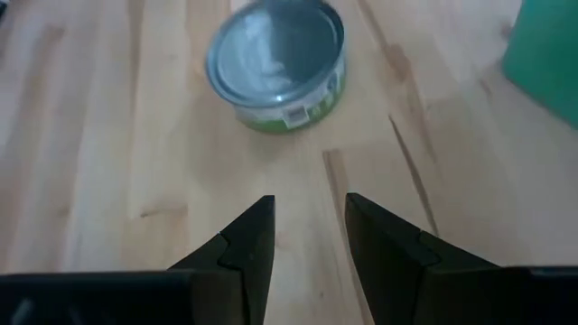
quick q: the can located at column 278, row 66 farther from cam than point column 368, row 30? no
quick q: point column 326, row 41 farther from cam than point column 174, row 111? no
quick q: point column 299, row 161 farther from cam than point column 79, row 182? no
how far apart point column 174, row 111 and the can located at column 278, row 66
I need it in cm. 8.9 cm
